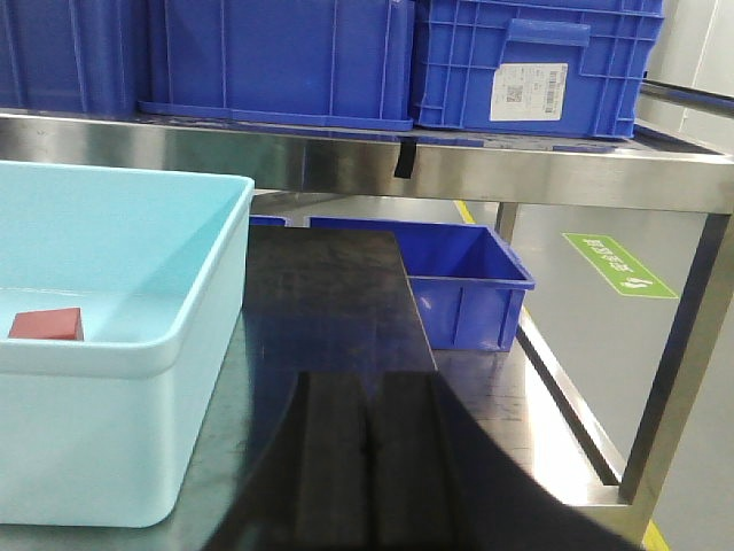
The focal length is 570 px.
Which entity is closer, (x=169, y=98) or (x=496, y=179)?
(x=496, y=179)

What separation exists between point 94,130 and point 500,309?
799 millimetres

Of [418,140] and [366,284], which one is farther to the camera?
[418,140]

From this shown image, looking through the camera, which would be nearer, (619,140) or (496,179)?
(496,179)

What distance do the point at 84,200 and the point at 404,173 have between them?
310 millimetres

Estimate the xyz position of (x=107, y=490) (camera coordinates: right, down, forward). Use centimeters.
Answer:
(-11.3, 10.2, 25.1)

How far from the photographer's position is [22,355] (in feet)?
0.697

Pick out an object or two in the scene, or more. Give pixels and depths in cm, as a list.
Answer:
- brushed stainless steel shelf (516, 172): 60.5 cm
- pale turquoise rectangular plastic tub (208, 346): 30.8 cm
- small matt red cube (46, 325): 33.9 cm

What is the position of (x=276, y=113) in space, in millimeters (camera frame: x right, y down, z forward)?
(-116, -188, 747)

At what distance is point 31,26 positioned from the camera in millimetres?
593

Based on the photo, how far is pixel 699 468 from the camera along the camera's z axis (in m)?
1.486

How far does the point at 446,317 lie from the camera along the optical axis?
3.644 ft

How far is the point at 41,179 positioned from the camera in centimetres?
41.1

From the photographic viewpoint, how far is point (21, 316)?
34.0 centimetres

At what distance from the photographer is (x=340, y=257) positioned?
1.872 feet

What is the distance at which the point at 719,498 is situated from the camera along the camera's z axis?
1.394m

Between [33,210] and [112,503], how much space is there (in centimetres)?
25.5

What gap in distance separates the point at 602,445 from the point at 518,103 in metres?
0.593
